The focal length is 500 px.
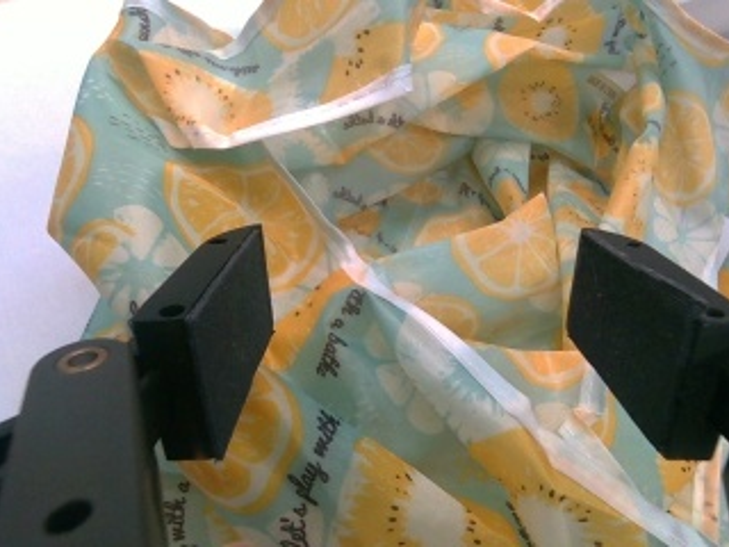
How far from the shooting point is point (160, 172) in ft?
0.459

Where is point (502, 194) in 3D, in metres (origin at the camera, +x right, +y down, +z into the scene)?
(0.061, -0.035, 0.217)

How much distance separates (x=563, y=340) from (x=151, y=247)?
136 mm

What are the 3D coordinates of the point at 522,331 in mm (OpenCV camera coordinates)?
(58, 21, 180)

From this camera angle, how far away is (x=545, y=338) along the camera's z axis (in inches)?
7.22

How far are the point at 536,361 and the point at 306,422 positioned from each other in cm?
7.8

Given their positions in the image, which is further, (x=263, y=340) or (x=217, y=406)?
(x=263, y=340)

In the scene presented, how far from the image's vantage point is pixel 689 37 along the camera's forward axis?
0.202 m

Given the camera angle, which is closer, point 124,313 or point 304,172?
point 124,313

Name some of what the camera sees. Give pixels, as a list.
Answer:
- fabric (452, 229)

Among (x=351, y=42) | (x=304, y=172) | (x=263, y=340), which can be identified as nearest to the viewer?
(x=263, y=340)

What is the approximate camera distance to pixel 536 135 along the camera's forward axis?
239mm

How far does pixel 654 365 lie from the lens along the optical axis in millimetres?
80

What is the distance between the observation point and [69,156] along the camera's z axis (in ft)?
0.448

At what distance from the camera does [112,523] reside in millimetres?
48

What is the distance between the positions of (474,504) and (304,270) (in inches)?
3.25

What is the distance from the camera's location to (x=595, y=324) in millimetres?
98
